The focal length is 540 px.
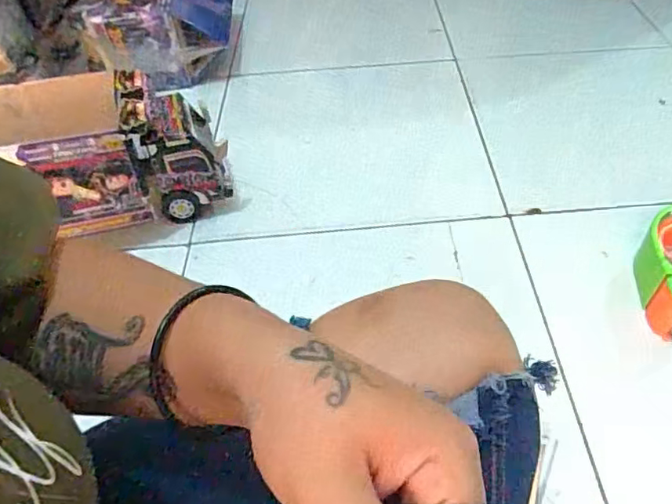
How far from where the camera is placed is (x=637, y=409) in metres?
0.493

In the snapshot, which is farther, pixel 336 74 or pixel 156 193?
pixel 336 74

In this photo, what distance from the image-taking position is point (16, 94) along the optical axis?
65.6cm

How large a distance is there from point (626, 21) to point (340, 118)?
0.698m

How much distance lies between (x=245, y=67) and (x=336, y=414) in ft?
2.980

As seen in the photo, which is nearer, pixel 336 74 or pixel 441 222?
pixel 441 222

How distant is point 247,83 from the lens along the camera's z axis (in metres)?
0.970

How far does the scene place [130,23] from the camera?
86.8 cm

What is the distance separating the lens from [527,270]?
0.624 metres

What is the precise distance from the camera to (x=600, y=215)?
0.657 m

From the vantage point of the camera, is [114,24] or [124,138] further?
[114,24]

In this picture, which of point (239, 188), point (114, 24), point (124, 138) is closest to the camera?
point (124, 138)

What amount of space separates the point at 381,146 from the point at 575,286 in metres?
0.365

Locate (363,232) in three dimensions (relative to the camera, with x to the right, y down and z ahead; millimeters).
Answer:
(36, -25, 682)

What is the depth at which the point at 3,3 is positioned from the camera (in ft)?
2.650

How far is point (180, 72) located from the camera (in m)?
0.928

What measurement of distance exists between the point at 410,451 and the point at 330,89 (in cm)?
82.4

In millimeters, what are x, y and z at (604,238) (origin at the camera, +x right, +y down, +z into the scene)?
(328, -16, 625)

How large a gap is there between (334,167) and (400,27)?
2.258 feet

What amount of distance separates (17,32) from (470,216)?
0.727m

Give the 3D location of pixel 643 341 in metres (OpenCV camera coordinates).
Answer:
(0.320, 0.093, 0.534)

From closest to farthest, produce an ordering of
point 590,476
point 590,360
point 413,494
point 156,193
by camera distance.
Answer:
point 413,494 < point 590,476 < point 590,360 < point 156,193

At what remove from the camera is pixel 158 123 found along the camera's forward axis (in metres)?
0.615
